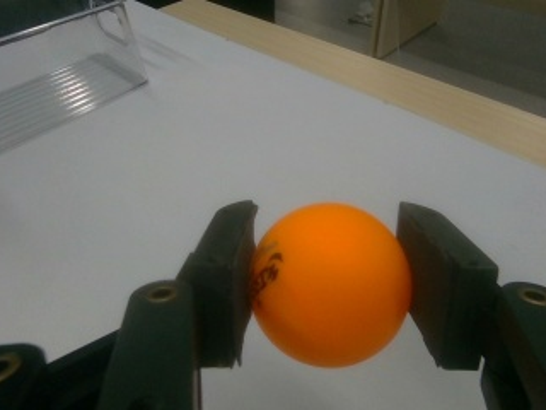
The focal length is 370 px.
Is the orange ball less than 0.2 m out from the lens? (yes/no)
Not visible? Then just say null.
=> Yes.
